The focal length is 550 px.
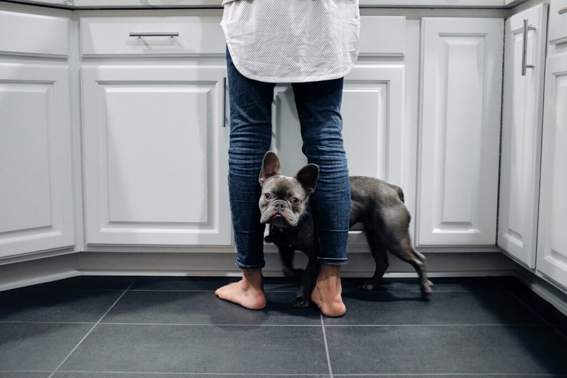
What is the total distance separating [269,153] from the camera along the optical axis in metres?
1.47

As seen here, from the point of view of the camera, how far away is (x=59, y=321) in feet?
4.90

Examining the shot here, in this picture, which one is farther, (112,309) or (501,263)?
(501,263)

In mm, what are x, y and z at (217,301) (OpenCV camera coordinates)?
(-199, 340, 1660)

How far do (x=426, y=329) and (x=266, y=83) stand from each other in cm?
78

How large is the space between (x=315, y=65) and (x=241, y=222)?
468 mm

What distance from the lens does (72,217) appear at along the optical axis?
183 centimetres

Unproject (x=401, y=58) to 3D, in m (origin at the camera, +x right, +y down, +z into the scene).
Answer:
(0.38, -0.42, 1.76)

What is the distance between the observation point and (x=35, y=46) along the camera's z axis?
5.62 feet

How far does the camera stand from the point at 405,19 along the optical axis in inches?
68.4

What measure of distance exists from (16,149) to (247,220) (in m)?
0.78

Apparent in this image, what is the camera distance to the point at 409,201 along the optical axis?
1.81 meters

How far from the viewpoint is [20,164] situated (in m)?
1.73

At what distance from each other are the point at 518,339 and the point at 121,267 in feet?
4.23

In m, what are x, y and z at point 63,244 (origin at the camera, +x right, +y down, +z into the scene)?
(-0.72, 0.18, 1.82)

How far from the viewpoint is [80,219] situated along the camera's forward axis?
6.04 ft

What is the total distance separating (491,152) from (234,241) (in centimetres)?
89

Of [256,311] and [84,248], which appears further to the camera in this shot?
[84,248]

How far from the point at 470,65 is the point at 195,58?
2.89 ft

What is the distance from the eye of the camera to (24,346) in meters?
1.33
